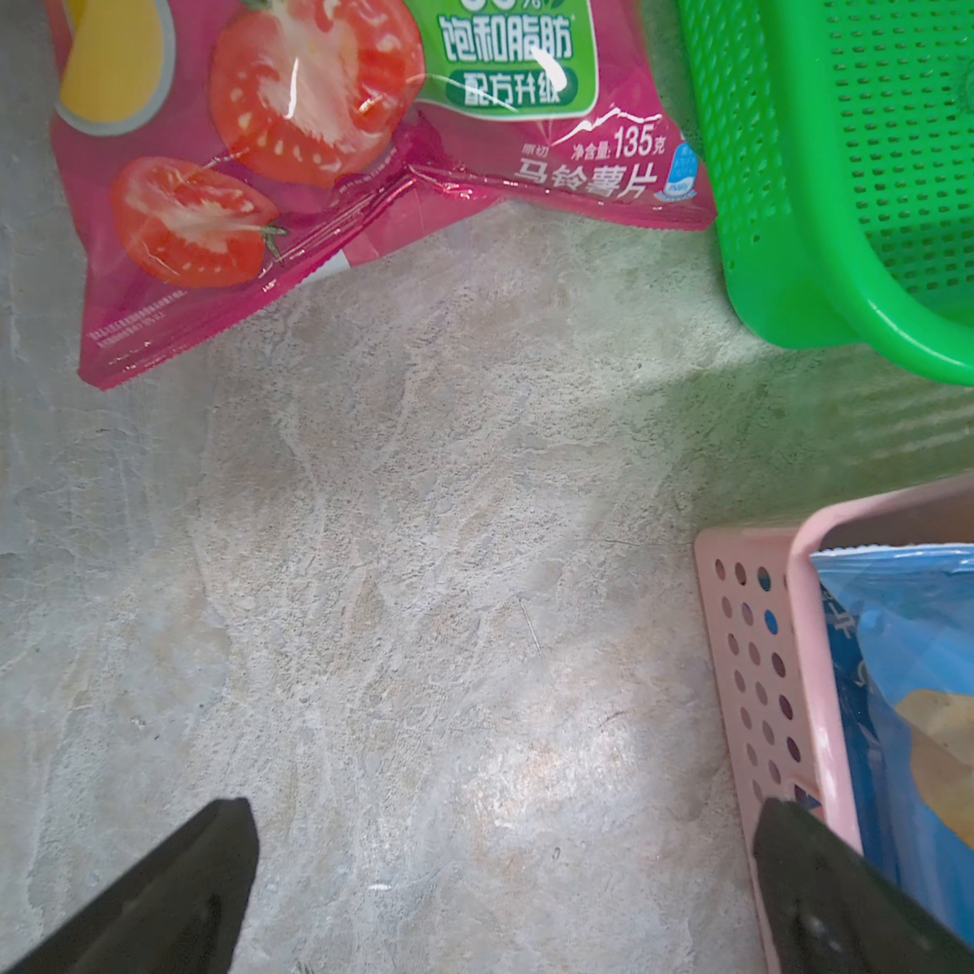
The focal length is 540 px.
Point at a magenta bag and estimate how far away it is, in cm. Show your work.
Position in the image: (277, 136)
Opposite edges: (67, 195), (673, 123)
Size in pixels = sqrt((673 - 67)**2 + (195 - 123)**2) = 610 px
Physical size ~ 16.7 cm
Depth = focal length * physical size / size in pixels = 540 * 16.7 / 610 = 14.8 cm
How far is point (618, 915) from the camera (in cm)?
23.8
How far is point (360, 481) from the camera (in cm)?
21.9
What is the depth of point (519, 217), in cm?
23.0
